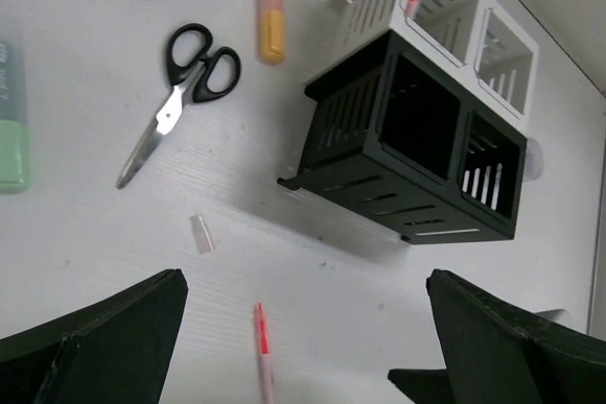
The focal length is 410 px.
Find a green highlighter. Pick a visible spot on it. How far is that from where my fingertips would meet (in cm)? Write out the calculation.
Where the fingertips would meet: at (306, 275), depth: about 14.9 cm
Green highlighter: at (7, 158), depth: about 26.4 cm
Ahead = object depth - fingertip depth = 26.4 - 14.9 = 11.5 cm
Right of the fingertips: about -20.0 cm
Down from the fingertips: about -6.4 cm
Total distance = sqrt(ahead^2 + right^2 + down^2) = sqrt(11.5^2 + (-20.0)^2 + (-6.4)^2) = 23.9 cm
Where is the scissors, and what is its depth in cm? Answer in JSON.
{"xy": [190, 76], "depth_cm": 34.4}
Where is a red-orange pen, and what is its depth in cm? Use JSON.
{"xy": [260, 318], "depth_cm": 37.0}
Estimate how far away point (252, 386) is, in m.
0.36
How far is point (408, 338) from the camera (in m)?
0.47
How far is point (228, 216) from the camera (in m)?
0.36
